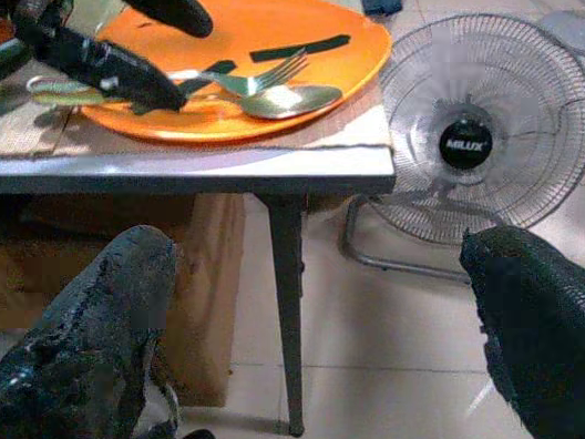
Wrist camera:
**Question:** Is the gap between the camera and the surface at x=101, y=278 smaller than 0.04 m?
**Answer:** No

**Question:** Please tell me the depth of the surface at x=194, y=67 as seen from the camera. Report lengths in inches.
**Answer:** 12.8 in

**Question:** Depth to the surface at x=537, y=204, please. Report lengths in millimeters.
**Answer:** 860 mm

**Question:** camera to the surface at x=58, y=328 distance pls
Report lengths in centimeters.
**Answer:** 6.3 cm

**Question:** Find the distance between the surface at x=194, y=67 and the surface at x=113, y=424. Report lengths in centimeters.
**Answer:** 29.4 cm

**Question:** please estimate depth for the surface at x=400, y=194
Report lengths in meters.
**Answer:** 0.931 m

